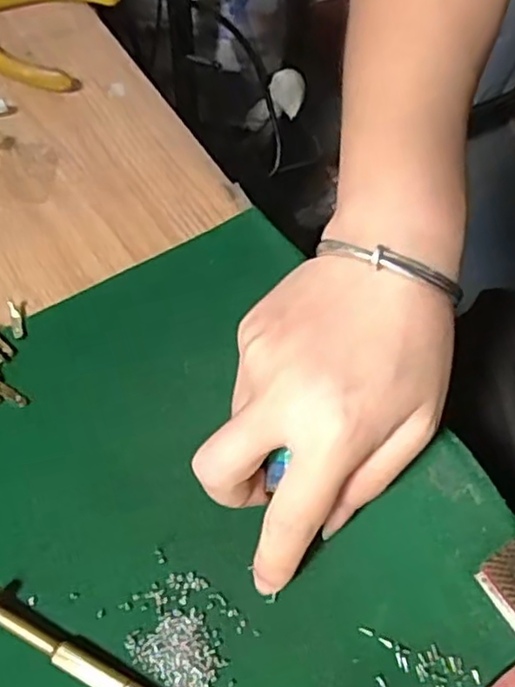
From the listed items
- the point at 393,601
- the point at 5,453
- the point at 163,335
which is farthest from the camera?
the point at 163,335

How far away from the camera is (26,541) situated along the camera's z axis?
0.859ft

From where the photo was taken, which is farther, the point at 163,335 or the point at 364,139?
the point at 163,335

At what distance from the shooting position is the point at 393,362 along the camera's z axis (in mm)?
226

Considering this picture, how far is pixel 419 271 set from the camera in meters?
0.233

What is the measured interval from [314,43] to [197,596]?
158.4 cm

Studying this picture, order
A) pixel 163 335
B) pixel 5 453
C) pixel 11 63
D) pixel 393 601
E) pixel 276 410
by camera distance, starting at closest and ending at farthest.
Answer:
pixel 276 410 → pixel 393 601 → pixel 5 453 → pixel 163 335 → pixel 11 63

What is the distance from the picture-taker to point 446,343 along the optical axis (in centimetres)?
24.1

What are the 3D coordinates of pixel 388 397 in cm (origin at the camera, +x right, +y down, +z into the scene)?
(4.4, 1.9, 22.5)

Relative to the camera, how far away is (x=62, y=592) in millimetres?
252

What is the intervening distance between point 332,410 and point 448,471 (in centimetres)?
8.4

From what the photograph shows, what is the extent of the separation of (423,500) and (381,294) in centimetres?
9.4

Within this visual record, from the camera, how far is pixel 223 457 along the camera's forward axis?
0.760 ft

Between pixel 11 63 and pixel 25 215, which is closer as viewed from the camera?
pixel 25 215

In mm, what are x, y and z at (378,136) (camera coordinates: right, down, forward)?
(45, -75, 259)

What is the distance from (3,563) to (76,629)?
0.039 metres

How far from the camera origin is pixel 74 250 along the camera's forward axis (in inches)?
13.18

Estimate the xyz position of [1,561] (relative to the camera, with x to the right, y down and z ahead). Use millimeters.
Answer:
(-100, 85, 258)

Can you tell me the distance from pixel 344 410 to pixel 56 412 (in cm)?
13.4

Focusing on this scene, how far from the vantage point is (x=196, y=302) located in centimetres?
32.0

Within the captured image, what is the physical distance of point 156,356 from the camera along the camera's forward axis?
30.4 centimetres

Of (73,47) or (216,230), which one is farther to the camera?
(73,47)

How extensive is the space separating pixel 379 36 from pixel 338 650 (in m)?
0.243
